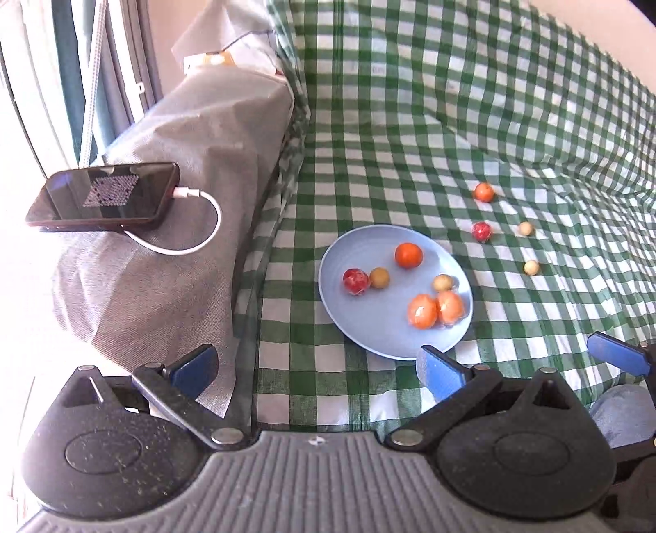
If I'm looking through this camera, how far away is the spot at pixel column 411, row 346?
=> 31.9cm
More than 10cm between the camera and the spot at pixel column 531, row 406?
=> no
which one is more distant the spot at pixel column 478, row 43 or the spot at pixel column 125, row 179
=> the spot at pixel column 478, row 43
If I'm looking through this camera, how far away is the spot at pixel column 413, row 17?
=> 44.3cm
